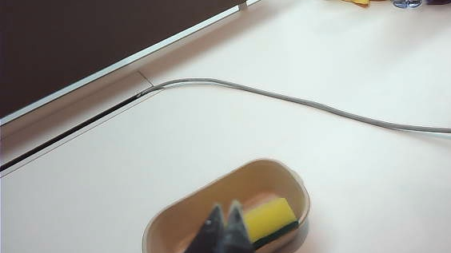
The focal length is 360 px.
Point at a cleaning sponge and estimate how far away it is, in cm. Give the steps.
Location: (269, 219)
Edge pixels: (260, 204), (278, 238)
Apparent span = √((278 − 260)² + (238 − 204)²) = 38 px
Actual span ≈ 4.0 cm
Distance = focal length × actual span / apparent span = 360 × 4.0 / 38 = 37.9 cm
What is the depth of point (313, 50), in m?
0.739
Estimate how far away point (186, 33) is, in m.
0.881
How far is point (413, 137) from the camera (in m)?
0.520
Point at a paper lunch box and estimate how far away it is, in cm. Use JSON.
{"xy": [172, 230], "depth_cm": 43.2}
